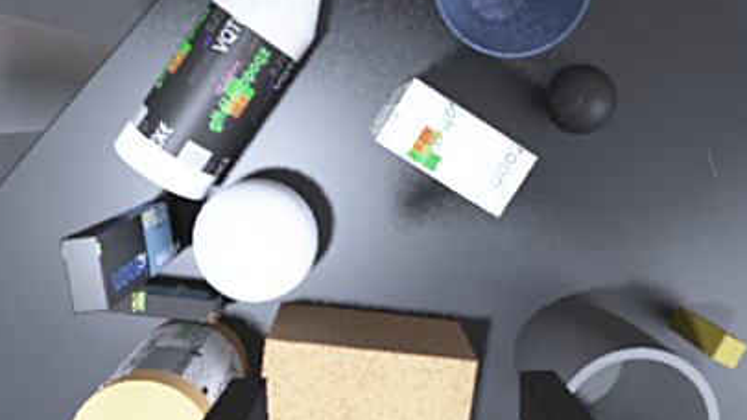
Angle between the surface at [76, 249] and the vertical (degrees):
89
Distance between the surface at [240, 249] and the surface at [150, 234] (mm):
48
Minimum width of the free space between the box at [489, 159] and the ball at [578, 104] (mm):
43
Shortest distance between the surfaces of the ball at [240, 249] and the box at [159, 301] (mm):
8
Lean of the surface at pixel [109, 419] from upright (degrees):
36
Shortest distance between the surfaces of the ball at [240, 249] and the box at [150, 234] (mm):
15
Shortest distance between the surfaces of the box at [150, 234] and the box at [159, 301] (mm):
15
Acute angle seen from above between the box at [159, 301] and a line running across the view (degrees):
7
